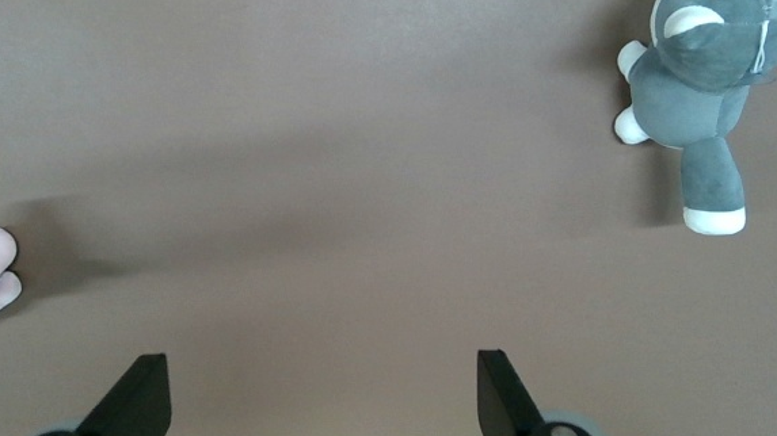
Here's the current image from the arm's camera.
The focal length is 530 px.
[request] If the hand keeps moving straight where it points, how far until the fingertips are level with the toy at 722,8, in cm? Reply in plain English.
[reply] The approach-axis offset between the TCP and the toy at 722,8 is 27.1 centimetres.
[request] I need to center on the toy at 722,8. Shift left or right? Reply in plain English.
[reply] Compared with the jaws, the toy at 722,8 is off to the right.
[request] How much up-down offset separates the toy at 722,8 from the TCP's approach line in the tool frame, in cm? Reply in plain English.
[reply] In the eye-in-hand camera, the up/down gap between the gripper's aim and the toy at 722,8 is 15.9 centimetres up.
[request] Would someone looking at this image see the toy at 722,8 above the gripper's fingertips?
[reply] Yes.
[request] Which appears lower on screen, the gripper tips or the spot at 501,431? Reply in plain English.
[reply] In the frame, the spot at 501,431 appears lower than the gripper tips.
